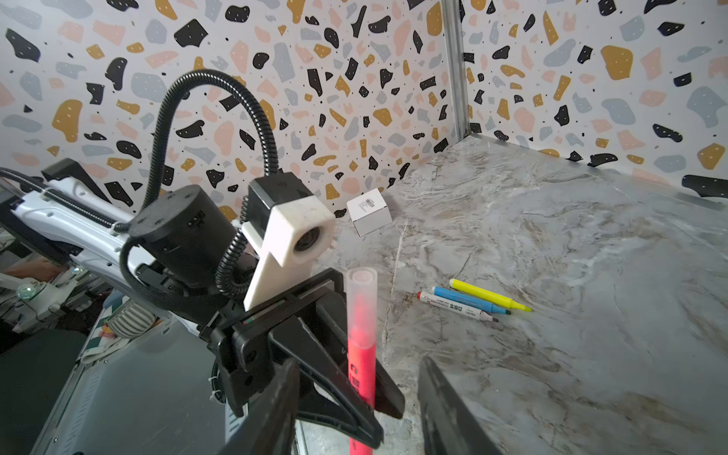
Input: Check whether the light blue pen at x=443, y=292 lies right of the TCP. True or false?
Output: true
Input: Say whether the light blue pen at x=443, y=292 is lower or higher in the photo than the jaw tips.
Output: higher
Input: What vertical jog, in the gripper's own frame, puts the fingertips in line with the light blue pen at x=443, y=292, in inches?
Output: 8.1in down
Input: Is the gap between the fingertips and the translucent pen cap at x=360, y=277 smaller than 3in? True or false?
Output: true
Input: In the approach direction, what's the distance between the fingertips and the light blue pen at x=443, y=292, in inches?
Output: roughly 11.3in
